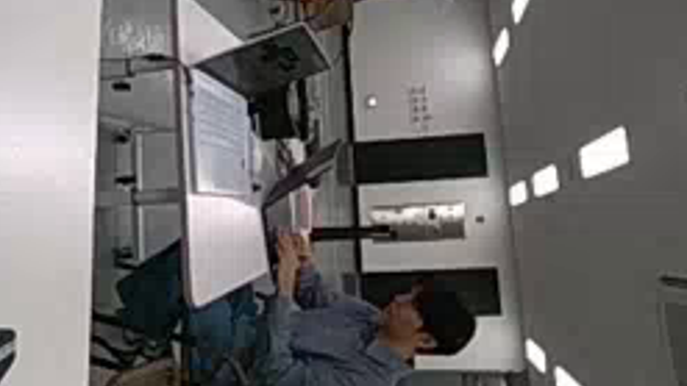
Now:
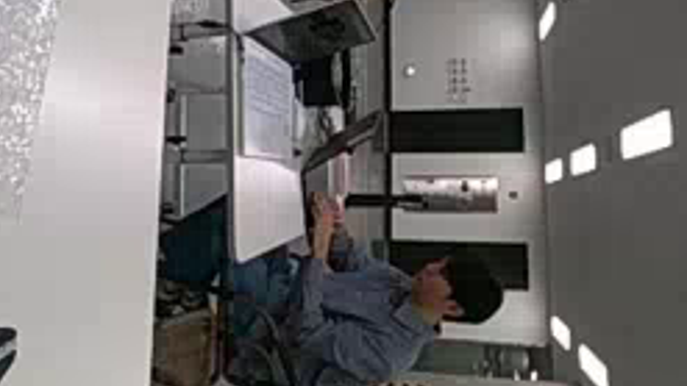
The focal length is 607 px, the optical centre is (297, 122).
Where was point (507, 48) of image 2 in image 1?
[464, 75]
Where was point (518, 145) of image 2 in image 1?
[482, 170]
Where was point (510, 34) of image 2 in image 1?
[466, 61]
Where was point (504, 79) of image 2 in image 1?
[464, 105]
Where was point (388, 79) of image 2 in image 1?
[350, 111]
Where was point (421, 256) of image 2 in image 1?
[393, 287]
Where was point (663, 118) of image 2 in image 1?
[618, 135]
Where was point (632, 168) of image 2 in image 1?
[593, 186]
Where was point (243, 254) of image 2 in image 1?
[201, 296]
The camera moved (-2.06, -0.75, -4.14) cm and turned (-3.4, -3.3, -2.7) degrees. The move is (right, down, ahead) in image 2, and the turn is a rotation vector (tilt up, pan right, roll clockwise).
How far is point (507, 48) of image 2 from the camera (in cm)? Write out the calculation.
Same point in image 1: (464, 75)
Lens distortion: small
With the camera's turn undone = (464, 75) rotated by (3.4, 3.3, 2.7) degrees = (506, 46)
Disparity in y = 46 - 48 = -2 px, too small to triangulate
Estimated depth ≈ 746.6 cm
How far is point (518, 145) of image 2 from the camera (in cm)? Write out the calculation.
Same point in image 1: (482, 170)
Lens distortion: small
With the camera's turn undone = (482, 170) rotated by (3.4, 3.3, 2.7) degrees = (519, 144)
Disparity in x = 519 - 518 = 1 px, too small to triangulate
Estimated depth ≈ 743.7 cm
